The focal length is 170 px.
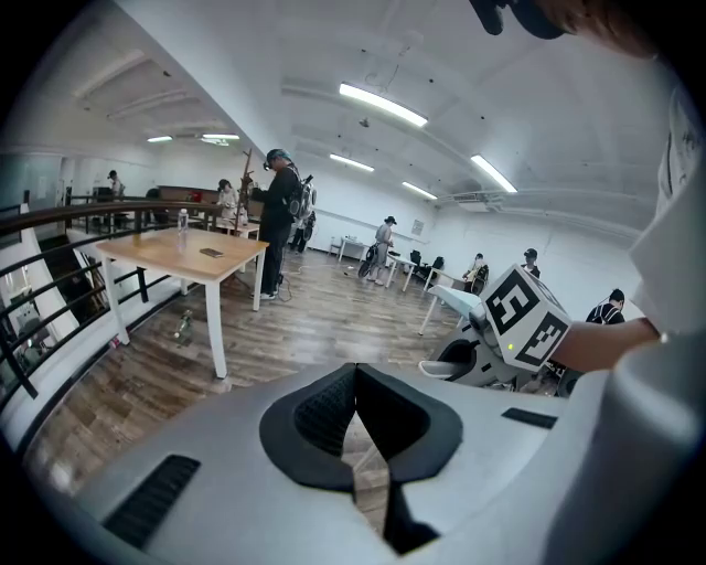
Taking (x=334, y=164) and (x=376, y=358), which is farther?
(x=334, y=164)

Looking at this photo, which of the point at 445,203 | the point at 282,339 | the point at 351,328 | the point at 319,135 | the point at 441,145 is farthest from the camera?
the point at 445,203

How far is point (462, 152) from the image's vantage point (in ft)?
8.877

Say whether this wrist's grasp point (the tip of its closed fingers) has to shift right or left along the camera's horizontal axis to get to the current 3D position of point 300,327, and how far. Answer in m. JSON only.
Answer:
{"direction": "left", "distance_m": 0.576}

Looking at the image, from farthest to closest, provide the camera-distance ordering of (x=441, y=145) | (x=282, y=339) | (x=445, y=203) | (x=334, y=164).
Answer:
(x=445, y=203) → (x=334, y=164) → (x=441, y=145) → (x=282, y=339)

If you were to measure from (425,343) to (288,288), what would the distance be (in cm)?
212.4

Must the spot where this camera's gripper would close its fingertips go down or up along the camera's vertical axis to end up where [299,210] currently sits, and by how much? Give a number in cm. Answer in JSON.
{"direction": "up", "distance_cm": 83.4}

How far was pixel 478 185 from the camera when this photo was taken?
363.2 centimetres

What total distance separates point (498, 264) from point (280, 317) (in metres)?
4.907

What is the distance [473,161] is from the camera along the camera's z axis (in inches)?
108.97

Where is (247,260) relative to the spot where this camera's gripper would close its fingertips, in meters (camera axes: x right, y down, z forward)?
(-0.768, -0.203, 0.955)

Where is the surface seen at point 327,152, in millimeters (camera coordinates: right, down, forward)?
(-868, -4123, 4496)

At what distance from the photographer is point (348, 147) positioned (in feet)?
12.843

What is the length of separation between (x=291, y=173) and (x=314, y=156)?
4391 mm

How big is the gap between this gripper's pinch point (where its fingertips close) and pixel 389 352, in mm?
1787

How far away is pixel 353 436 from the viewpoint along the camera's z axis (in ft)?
2.589

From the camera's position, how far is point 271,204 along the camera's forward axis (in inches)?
61.67

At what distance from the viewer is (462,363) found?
19.8 cm

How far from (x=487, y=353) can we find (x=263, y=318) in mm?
1843

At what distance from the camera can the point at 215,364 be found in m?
0.799

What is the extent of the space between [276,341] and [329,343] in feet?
1.645

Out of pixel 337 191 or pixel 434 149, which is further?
pixel 337 191

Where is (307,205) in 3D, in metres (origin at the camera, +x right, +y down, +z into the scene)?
(-0.525, -0.851, 1.725)

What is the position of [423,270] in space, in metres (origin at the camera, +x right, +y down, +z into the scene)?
(2.518, -0.407, 5.842)

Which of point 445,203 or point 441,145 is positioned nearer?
point 441,145

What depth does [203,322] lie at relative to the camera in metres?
1.199

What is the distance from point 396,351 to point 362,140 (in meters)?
4.705
